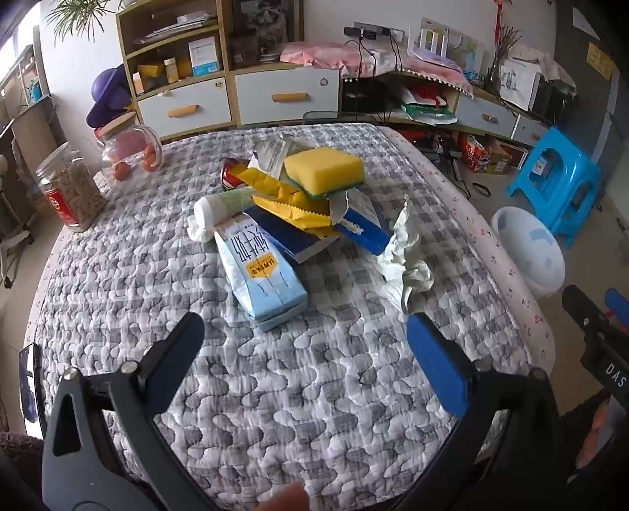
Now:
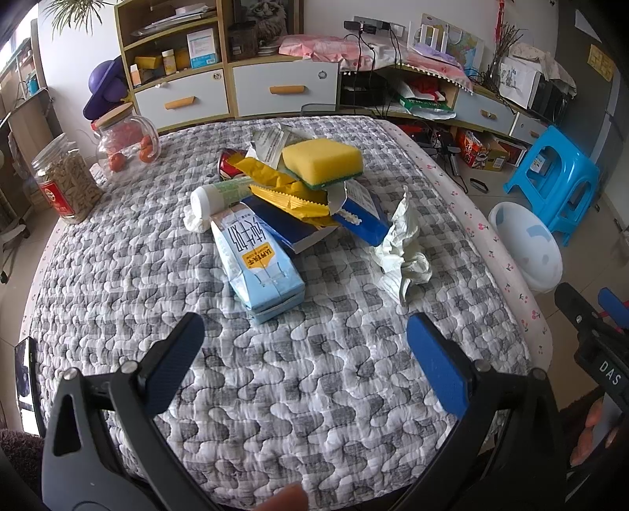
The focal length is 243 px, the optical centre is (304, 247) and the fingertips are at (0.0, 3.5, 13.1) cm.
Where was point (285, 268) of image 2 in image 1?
[288, 277]
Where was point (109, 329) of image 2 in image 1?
[114, 337]
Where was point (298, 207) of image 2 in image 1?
[300, 218]
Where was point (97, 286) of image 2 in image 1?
[102, 294]
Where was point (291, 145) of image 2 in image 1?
[293, 154]
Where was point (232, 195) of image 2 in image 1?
[235, 205]
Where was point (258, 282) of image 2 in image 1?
[261, 291]
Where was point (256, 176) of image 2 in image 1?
[258, 186]
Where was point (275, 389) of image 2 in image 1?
[278, 396]
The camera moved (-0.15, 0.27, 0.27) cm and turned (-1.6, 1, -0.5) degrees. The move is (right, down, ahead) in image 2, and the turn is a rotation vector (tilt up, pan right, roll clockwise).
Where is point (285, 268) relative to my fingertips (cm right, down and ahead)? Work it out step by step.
In image 1: (288, 277)
Lens distortion: small
Corrected for the turn = (288, 277) rotated by (1.6, -1, 0.5) degrees = (284, 270)
Disparity in y = 270 - 268 = 2 px, too small to triangulate
Depth by eye ~ 20.3 cm
Right of the camera = (x - centre x) * depth / focal length = (285 - 304) * 20.3 / 243 = -1.6 cm
Down from the camera = (y - centre y) * depth / focal length = (268 - 247) * 20.3 / 243 = 1.8 cm
From the fingertips = (right, down, depth) - fingertips = (-1.6, 1.8, 20.3) - (0.0, 3.5, 13.1) = (-1.6, -1.7, 7.2) cm
Between the fingers? no
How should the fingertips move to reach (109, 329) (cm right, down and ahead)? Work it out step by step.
In image 1: (114, 337)
Lens distortion: too large to triangulate
Depth by eye ~ 18.3 cm
Right of the camera ~ -20.7 cm
Down from the camera ~ 8.8 cm
From the fingertips = (right, down, depth) - fingertips = (-20.7, 8.8, 18.3) - (0.0, 3.5, 13.1) = (-20.7, 5.3, 5.2) cm
Between the fingers? no
